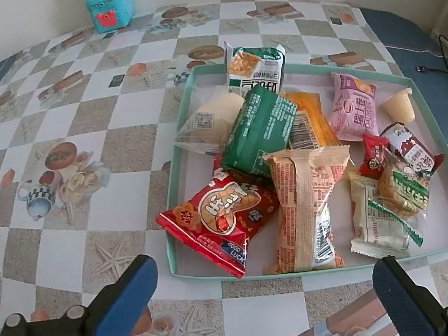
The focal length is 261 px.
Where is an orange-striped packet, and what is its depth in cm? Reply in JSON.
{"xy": [307, 209], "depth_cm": 17.2}
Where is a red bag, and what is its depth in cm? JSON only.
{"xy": [221, 217], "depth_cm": 17.8}
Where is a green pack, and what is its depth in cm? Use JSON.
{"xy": [263, 132], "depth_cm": 20.0}
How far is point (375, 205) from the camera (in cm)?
19.9
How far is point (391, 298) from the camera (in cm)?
8.4
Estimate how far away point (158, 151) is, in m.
0.255
